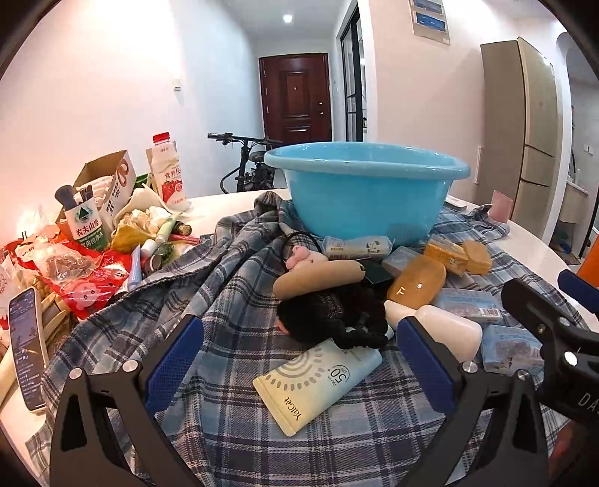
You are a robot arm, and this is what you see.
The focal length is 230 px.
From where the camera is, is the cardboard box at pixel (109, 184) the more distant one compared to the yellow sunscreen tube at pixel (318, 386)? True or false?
True
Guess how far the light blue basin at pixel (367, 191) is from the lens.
21.9 cm
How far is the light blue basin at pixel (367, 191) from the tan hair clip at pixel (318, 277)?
11.0 cm
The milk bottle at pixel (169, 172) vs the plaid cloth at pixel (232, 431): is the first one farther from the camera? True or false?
True
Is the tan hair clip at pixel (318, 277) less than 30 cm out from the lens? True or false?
True
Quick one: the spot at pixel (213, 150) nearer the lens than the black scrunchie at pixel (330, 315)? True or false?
False
